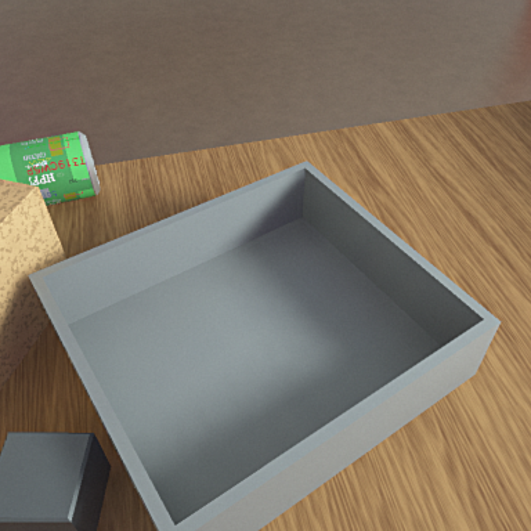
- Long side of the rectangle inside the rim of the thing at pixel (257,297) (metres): 0.195
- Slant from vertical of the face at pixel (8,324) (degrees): 0
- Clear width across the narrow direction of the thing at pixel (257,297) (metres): 0.172
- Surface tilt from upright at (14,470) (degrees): 90
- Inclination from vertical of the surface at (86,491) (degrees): 1
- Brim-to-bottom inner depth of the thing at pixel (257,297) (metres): 0.048
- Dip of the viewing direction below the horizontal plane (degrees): 47
